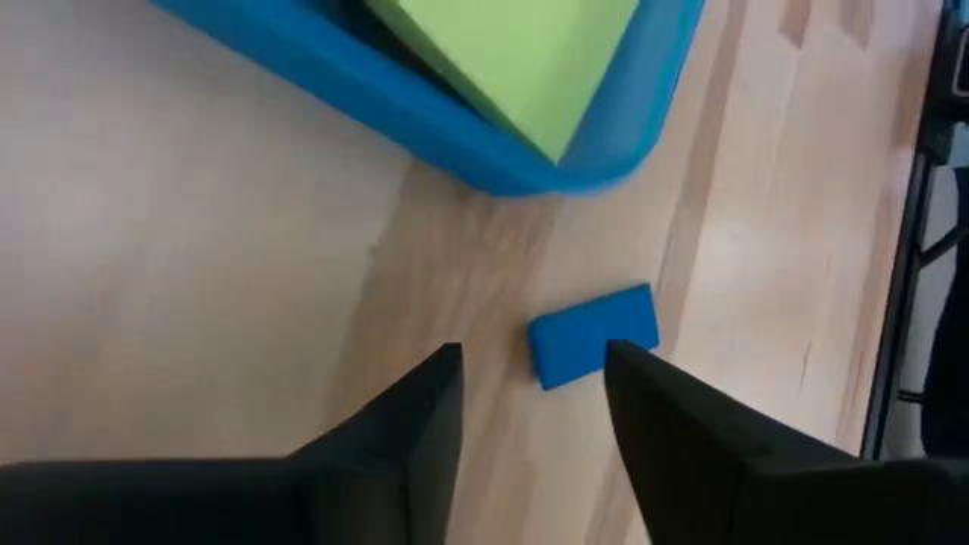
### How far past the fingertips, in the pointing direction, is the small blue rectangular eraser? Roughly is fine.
Measured along the approach axis, the fingertips are short of the small blue rectangular eraser by 4 centimeters.

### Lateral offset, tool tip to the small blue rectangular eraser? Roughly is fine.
The arm's lateral step to align the jaws with the small blue rectangular eraser is 2 centimeters to the right.

